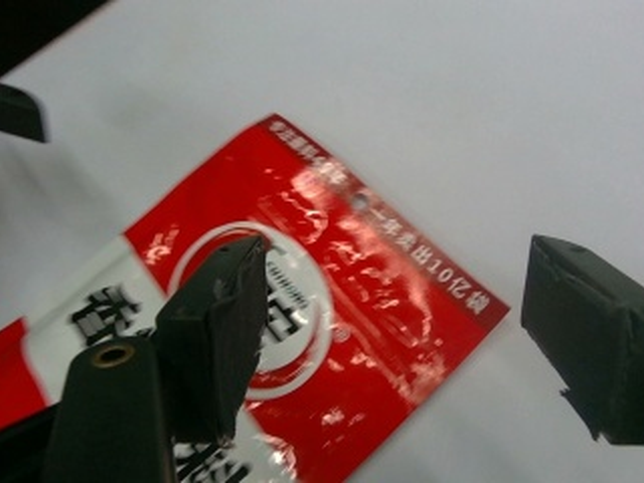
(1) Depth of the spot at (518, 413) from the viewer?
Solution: about 15.5 cm
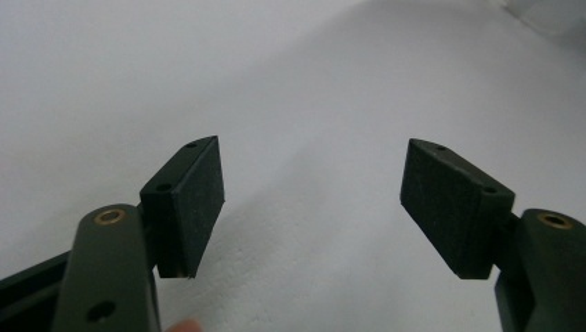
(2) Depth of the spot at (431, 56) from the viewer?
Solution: about 24.0 cm
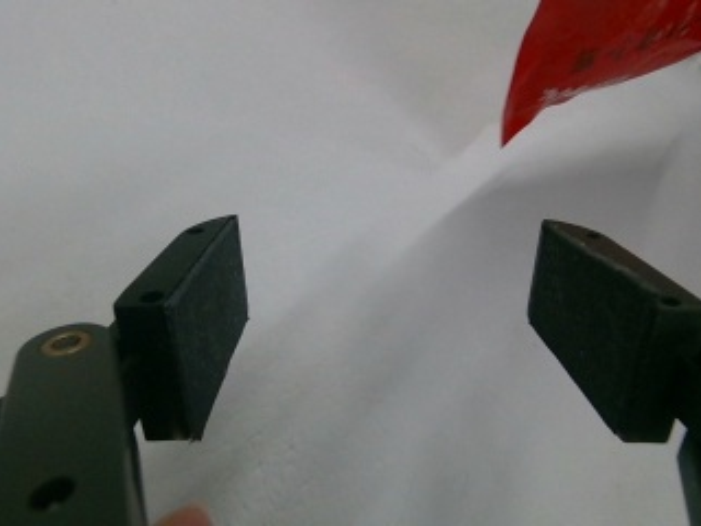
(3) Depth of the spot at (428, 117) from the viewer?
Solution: about 21.2 cm
